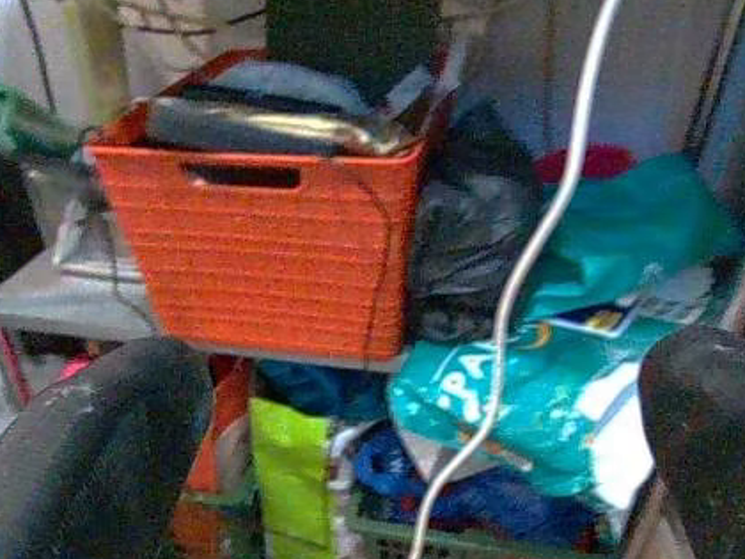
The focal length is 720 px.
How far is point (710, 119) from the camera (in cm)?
82.8
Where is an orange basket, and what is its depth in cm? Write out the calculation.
Location: (275, 252)
Edges: (117, 218), (407, 251)
Size in pixels = sqrt((407 - 117)**2 + (251 - 218)**2) = 292 px
Actual size ~ 27.0 cm
Distance = focal length * actual size / size in pixels = 720 * 27.0 / 292 = 66.6 cm
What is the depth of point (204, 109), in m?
0.593
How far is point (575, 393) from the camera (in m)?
0.603
